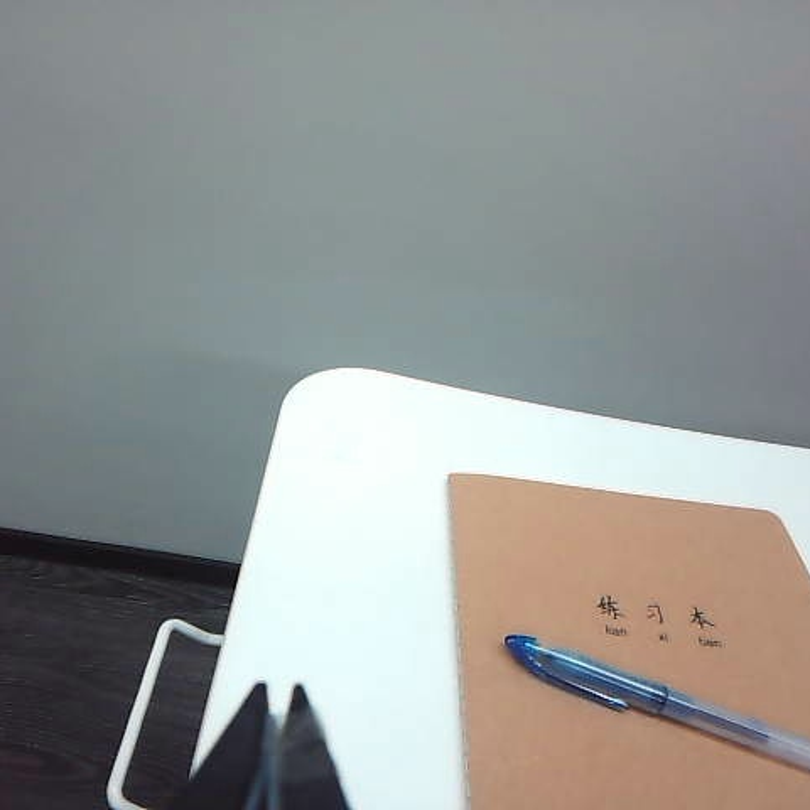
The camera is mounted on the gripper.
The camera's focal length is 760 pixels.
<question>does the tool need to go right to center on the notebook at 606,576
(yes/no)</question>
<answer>yes</answer>
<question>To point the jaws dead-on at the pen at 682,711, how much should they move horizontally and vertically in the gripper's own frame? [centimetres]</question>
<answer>14.2 centimetres right, 17.9 centimetres down</answer>
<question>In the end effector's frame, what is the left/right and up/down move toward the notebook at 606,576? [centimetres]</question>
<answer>13.1 centimetres right, 17.3 centimetres down</answer>
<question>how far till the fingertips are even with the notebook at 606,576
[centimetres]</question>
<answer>22.2 centimetres</answer>
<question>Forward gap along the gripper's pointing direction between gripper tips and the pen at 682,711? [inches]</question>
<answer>5.9 inches</answer>
